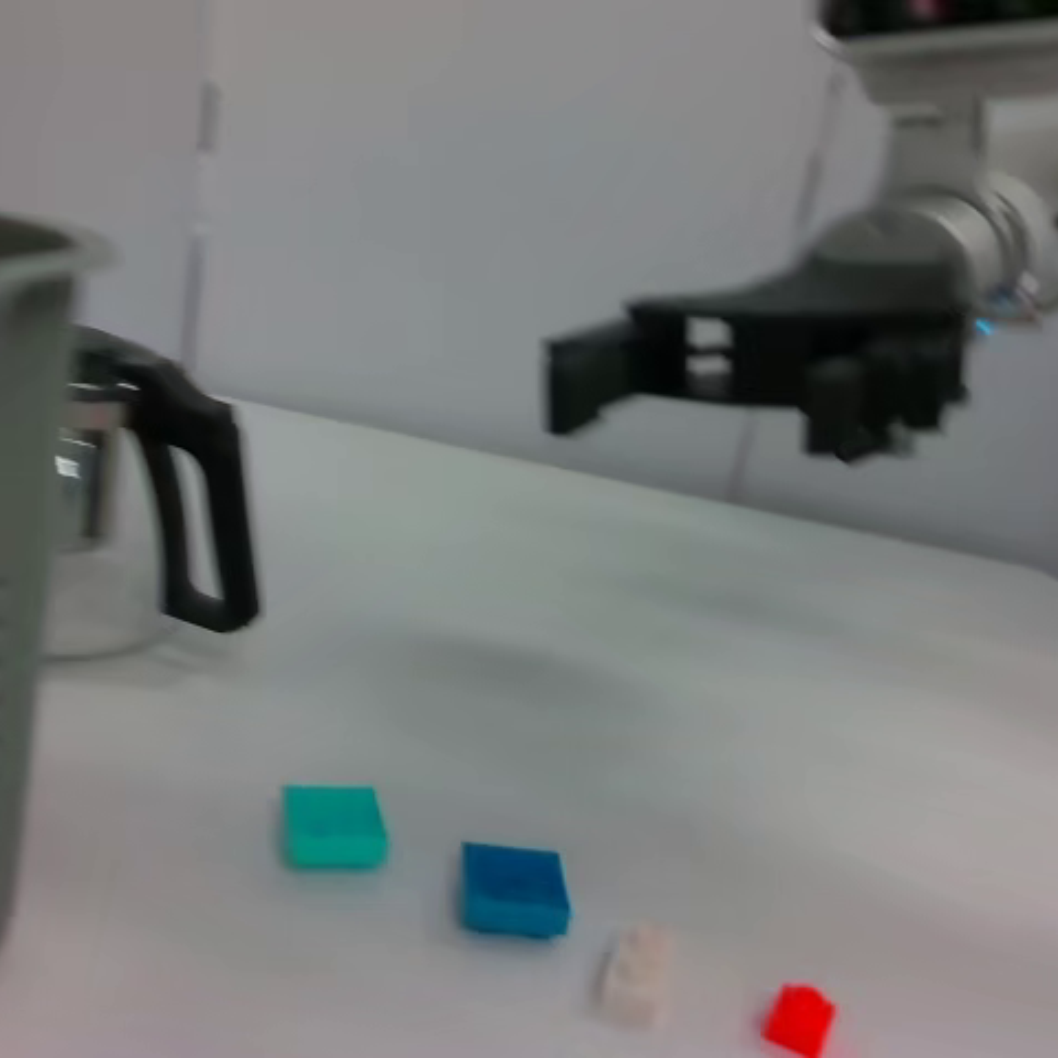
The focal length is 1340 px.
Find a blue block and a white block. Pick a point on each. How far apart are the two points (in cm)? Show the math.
Blue block: at (512, 887), depth ~ 41.1 cm
White block: at (640, 964), depth ~ 38.5 cm
Offset in the image plane ~ 3.7 cm
Depth offset = 41.1 - 38.5 = 2.6 cm
Distance = sqrt(offset in the image plane**2 + depth offset**2) = sqrt(3.7**2 + 2.6**2) = 4.5 cm
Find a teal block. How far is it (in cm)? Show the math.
Location: (336, 832)
Opposite edges: (285, 828), (384, 828)
Size in pixels = 384 - 285 = 99 px
Physical size ~ 3.2 cm
Depth = focal length * physical size / size in pixels = 1340 * 3.2 / 99 = 43.3 cm
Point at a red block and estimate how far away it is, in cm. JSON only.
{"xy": [796, 1026], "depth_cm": 37.5}
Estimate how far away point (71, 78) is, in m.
0.747
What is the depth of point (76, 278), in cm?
30.5
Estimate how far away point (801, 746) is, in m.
0.555
